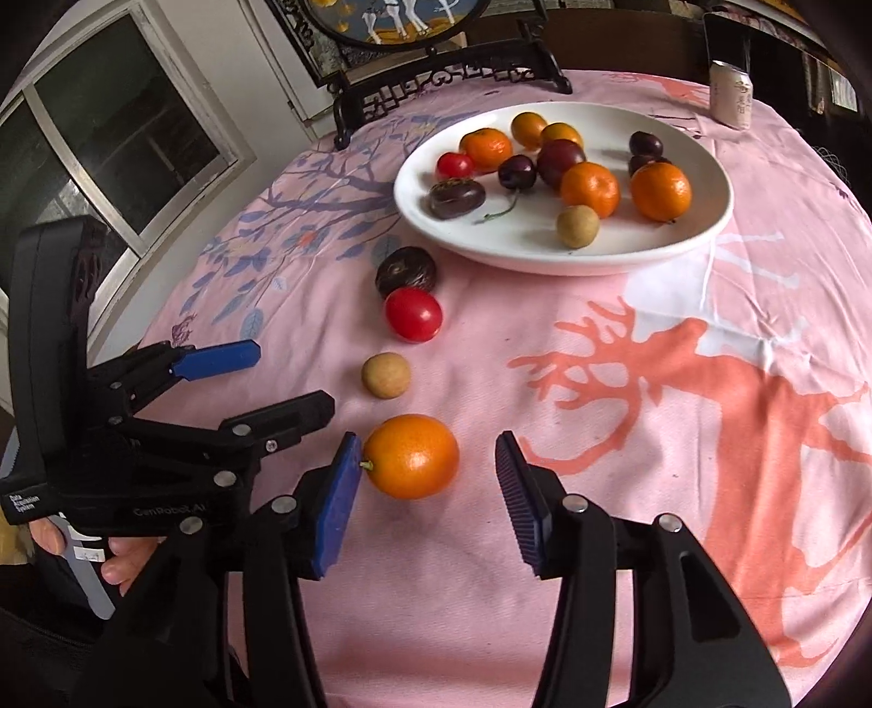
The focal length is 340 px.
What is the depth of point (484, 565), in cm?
11.5
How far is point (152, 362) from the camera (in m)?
0.136
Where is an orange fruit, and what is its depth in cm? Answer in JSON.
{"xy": [413, 456], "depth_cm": 11.9}
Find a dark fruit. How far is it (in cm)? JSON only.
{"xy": [410, 266], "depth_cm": 19.5}
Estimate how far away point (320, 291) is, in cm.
24.4
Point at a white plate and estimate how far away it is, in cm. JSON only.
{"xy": [522, 242], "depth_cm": 19.4}
